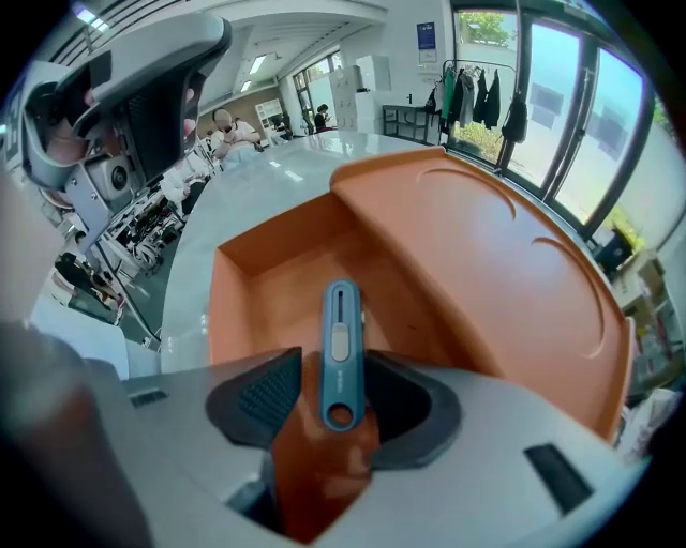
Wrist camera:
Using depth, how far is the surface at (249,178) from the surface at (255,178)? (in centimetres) 3.4
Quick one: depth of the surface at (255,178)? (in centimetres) 36.3
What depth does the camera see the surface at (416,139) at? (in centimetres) 206.9
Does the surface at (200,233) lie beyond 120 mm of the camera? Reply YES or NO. YES
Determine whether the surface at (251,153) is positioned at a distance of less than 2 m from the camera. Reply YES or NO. YES
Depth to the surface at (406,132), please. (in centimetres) 211.5
